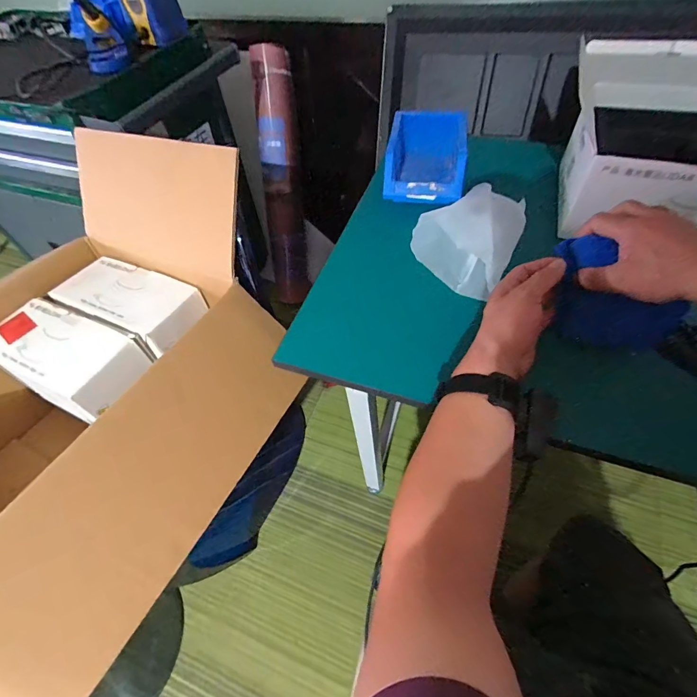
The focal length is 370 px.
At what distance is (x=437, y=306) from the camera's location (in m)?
0.516

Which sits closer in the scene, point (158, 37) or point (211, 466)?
point (211, 466)

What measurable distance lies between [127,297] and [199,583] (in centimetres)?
72.6

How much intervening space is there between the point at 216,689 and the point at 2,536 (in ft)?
2.379

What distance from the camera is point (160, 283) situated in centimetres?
65.9

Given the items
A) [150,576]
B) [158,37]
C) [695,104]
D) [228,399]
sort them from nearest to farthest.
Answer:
[150,576]
[228,399]
[695,104]
[158,37]

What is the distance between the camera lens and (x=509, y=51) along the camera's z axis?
78.0 cm

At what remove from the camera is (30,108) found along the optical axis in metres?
0.695

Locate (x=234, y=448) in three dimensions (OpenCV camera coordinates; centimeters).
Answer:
(-16.1, 14.0, 52.7)

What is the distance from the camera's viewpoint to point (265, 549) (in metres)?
0.978

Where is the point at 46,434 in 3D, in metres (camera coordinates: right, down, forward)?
(-0.595, 0.169, 0.737)

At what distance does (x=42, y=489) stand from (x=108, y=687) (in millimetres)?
762

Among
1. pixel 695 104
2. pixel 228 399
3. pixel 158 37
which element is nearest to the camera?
pixel 228 399

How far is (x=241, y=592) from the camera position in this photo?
0.924 meters

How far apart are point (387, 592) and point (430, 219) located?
433mm

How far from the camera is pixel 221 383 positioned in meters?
0.538

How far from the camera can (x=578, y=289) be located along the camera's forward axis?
425 millimetres

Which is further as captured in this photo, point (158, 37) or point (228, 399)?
point (158, 37)

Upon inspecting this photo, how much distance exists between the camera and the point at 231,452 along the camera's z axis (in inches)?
20.61

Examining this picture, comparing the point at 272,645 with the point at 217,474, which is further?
the point at 272,645

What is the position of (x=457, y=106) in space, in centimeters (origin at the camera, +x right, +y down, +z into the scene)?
(25.0, -55.3, 85.7)

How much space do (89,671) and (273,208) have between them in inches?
46.75

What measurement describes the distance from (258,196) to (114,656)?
3.940ft
